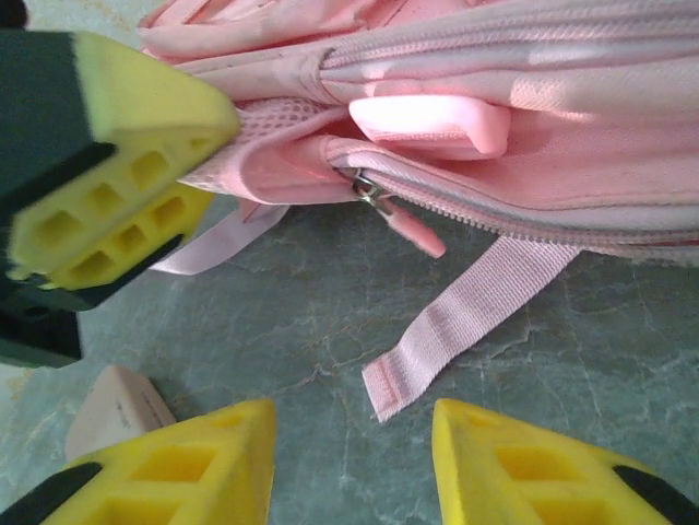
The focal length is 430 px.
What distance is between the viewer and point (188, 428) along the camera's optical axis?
0.248 feet

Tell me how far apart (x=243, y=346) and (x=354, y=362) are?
9.2 centimetres

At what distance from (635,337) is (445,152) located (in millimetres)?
90

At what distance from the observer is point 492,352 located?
0.537 ft

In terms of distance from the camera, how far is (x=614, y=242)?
0.291 feet

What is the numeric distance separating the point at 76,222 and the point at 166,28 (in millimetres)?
125

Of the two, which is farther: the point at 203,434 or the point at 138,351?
the point at 138,351

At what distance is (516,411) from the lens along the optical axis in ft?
0.492

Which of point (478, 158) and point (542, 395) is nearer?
point (478, 158)

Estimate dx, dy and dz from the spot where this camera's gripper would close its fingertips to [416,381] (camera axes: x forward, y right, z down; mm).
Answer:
(85, 26, 16)

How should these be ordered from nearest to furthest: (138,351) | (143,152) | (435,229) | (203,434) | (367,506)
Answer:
1. (203,434)
2. (143,152)
3. (367,506)
4. (435,229)
5. (138,351)

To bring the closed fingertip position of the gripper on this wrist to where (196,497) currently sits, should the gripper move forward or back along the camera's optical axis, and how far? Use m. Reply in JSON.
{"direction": "back", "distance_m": 0.037}

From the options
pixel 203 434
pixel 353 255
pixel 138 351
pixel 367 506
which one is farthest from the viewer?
pixel 138 351

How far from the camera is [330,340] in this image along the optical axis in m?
0.220

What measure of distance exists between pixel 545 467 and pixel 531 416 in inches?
3.26

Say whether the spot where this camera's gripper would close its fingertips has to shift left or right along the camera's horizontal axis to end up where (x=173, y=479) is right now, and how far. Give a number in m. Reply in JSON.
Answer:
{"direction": "left", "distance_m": 0.031}

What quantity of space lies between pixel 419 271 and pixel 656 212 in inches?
4.80

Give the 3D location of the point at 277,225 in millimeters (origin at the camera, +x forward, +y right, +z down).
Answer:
(293, -52, -23)

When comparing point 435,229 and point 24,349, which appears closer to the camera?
point 24,349

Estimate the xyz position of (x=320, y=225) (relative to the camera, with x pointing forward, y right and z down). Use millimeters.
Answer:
(263, -21, -20)

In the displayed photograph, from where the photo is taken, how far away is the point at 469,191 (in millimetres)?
99

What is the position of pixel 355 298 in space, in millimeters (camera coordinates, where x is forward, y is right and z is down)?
(220, 1, 20)

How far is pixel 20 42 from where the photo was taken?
9.8cm

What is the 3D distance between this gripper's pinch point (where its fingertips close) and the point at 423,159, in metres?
0.067

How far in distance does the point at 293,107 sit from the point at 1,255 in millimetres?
79

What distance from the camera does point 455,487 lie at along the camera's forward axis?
0.244 feet

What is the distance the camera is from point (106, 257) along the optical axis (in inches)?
4.48
